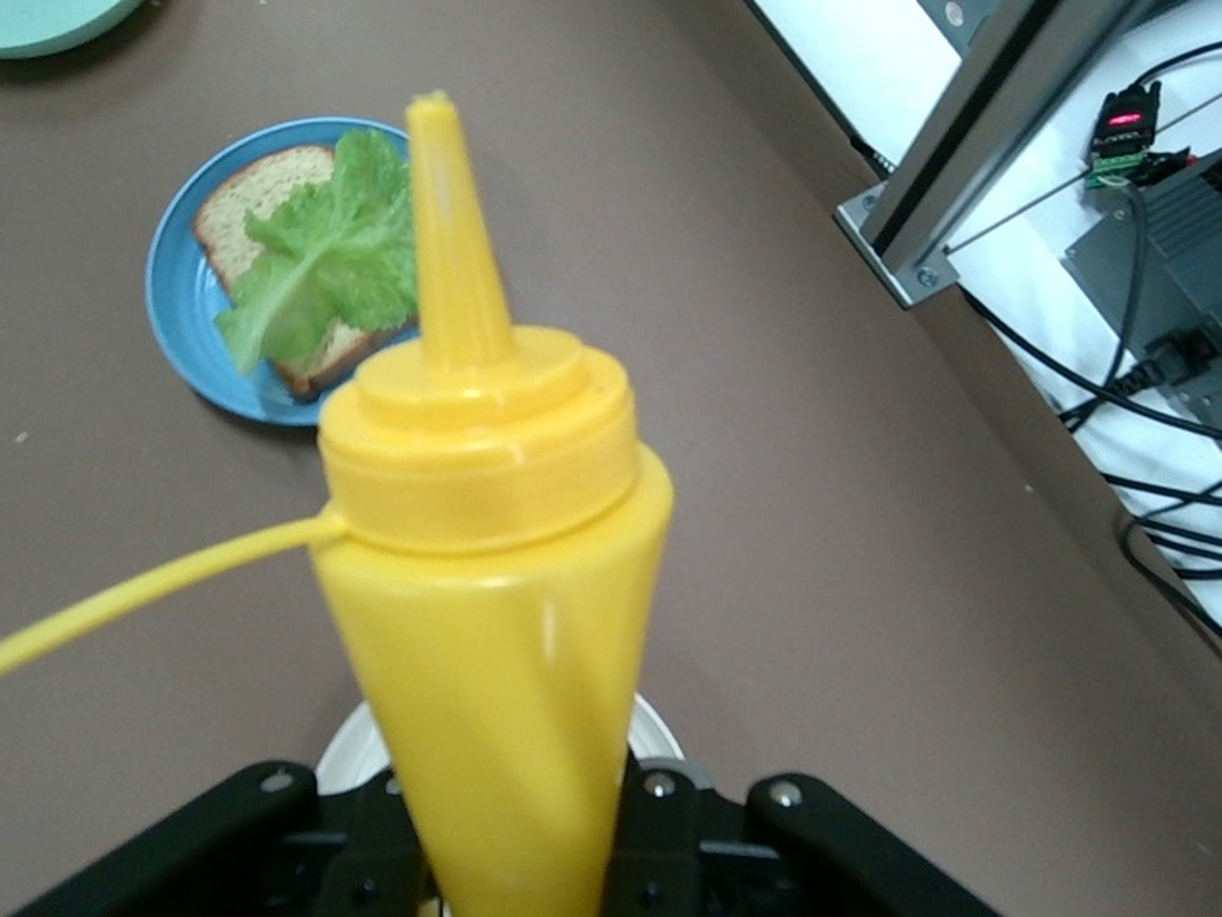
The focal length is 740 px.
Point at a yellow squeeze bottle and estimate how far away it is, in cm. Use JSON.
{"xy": [503, 497], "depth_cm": 7.8}
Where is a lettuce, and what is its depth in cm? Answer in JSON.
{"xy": [337, 258], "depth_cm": 40.7}
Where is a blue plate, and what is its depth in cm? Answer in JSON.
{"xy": [184, 295], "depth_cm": 43.1}
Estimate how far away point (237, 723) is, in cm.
38.9
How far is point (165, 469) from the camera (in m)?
0.422
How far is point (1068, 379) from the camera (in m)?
0.432
